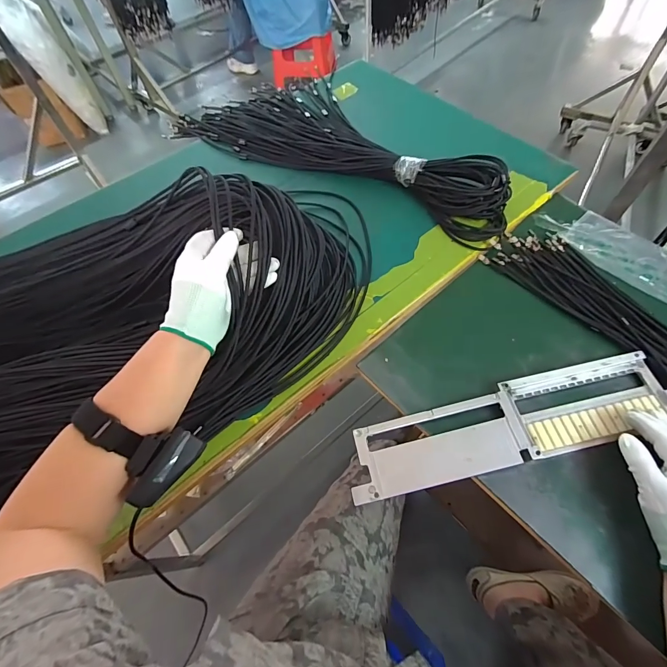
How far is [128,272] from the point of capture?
1.696 feet

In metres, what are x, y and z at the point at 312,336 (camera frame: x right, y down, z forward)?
(-0.027, 0.005, 0.494)

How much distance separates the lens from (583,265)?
1.778ft

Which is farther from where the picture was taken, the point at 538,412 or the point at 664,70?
the point at 664,70

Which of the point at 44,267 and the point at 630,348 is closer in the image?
the point at 630,348

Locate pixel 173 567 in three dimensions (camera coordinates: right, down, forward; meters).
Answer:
(-0.446, 0.659, 0.991)

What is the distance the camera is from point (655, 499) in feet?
1.114

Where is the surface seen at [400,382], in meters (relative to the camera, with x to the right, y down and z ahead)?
(0.092, 0.067, 0.482)

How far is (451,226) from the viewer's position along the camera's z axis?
0.601m

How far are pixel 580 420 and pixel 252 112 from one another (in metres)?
0.824

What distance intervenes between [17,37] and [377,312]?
230.7 centimetres

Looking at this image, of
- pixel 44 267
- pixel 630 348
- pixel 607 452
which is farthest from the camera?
pixel 44 267

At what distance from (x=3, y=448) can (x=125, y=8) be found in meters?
2.252

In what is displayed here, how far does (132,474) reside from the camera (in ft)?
1.022

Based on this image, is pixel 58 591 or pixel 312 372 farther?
pixel 312 372

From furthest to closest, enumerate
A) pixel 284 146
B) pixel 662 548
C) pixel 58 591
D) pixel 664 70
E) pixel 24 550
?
pixel 664 70, pixel 284 146, pixel 662 548, pixel 24 550, pixel 58 591

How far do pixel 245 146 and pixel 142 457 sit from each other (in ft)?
2.090

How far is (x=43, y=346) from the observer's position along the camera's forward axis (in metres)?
0.496

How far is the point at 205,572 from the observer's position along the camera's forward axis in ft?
3.352

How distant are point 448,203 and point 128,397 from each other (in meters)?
0.530

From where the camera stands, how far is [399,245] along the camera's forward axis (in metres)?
0.584

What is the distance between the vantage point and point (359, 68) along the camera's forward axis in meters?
0.842

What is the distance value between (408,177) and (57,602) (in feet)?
2.167
